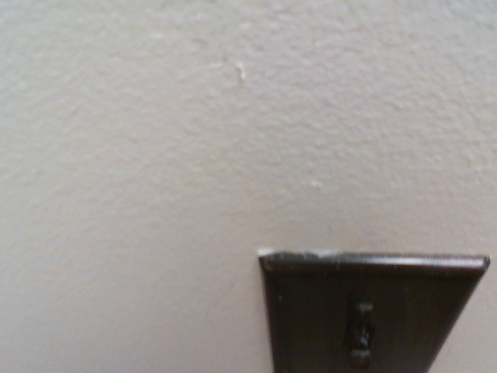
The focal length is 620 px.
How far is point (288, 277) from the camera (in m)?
0.20
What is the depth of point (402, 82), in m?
0.14
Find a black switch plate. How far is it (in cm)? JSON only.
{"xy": [312, 326], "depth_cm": 22.5}
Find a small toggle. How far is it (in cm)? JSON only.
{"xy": [362, 337], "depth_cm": 22.3}
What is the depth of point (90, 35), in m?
0.13
